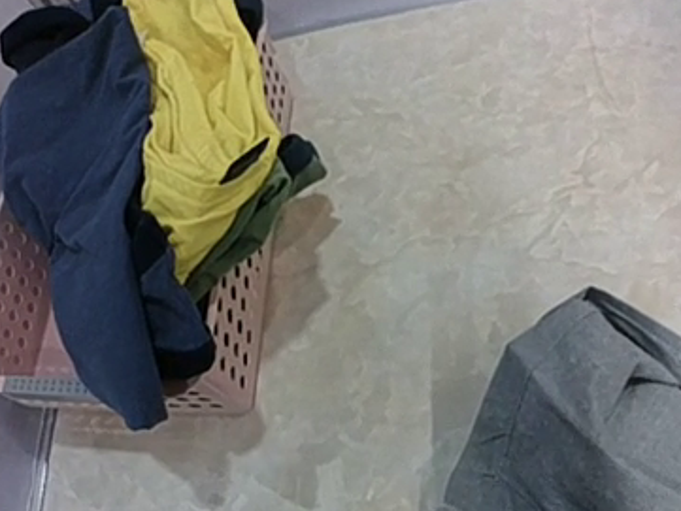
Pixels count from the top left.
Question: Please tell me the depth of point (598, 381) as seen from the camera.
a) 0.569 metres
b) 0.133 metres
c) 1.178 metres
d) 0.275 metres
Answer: d) 0.275 metres

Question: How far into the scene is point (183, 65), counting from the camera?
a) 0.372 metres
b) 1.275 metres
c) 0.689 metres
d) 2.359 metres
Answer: a) 0.372 metres

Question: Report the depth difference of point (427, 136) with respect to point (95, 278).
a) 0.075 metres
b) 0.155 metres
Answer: b) 0.155 metres

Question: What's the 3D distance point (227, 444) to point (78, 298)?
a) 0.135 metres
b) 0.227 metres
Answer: a) 0.135 metres

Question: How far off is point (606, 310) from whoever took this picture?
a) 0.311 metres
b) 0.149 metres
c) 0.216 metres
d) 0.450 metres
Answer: a) 0.311 metres

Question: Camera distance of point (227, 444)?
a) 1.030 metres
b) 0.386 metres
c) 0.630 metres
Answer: b) 0.386 metres

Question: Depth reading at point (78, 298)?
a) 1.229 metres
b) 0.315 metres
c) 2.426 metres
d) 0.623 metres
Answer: b) 0.315 metres

